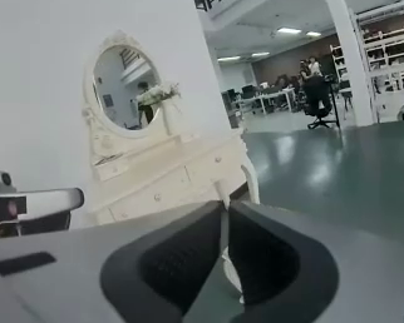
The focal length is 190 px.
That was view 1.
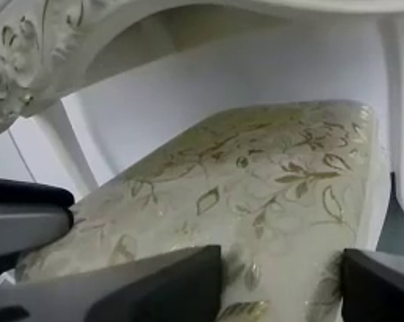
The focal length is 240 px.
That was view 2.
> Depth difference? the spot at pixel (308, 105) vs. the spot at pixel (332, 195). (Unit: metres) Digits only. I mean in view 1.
1.93
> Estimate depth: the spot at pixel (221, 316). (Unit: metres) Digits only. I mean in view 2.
0.09
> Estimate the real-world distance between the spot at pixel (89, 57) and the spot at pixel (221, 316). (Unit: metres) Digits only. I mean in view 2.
0.18
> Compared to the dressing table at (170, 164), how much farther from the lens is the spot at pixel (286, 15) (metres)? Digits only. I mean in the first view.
2.33
